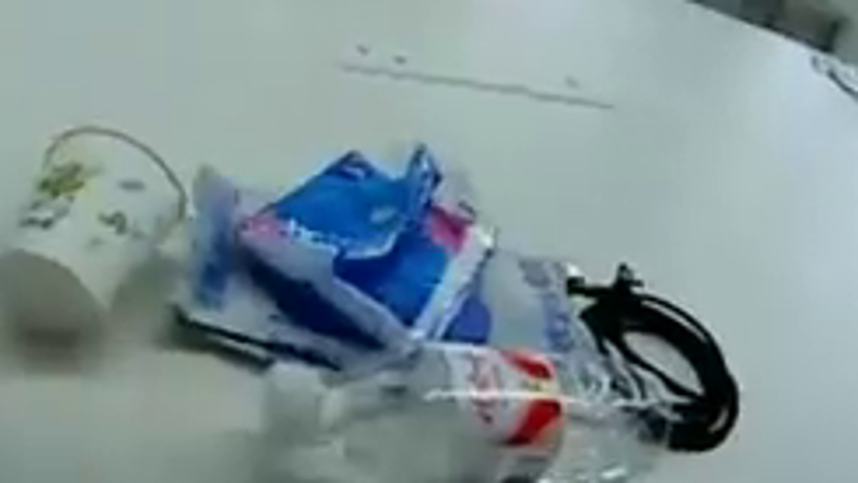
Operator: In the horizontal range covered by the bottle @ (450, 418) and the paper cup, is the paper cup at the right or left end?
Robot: Left
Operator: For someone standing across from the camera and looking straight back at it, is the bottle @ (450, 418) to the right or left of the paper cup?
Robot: Left
